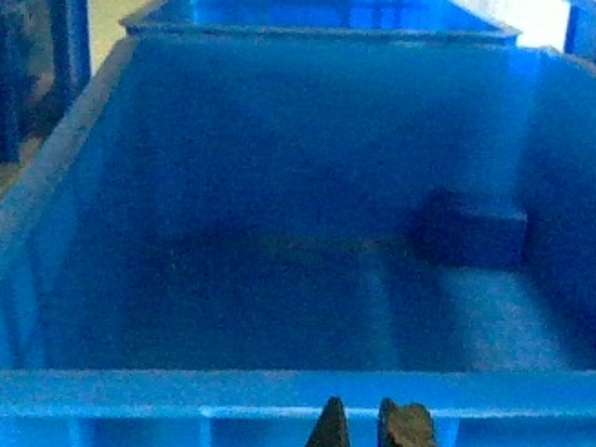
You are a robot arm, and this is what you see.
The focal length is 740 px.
Q1. Compare the depth of the spot at x=70, y=185 and the spot at x=290, y=245. Which is farther?
A1. The spot at x=290, y=245 is more distant.

Q2. Compare the depth of the spot at x=516, y=232 and the spot at x=414, y=424. Which is farther?
A2. The spot at x=516, y=232 is more distant.

Q3. How far is it from the spot at x=307, y=301 over to the spot at x=236, y=331?
A3. approx 0.060 meters

Q4. Not the pixel distance, the real one: how far is the spot at x=70, y=185 from the spot at x=556, y=216?
A4. roughly 0.359 meters

Q5. Is the spot at x=307, y=301 less than 0.81 meters from the camera? Write 1 for yes and 0 for no.
A5. 1

Q6. Camera distance of the spot at x=556, y=216?
A6. It's roughly 0.518 meters from the lens.

Q7. What depth does the camera see the spot at x=236, y=331 at?
A7. About 0.483 meters.

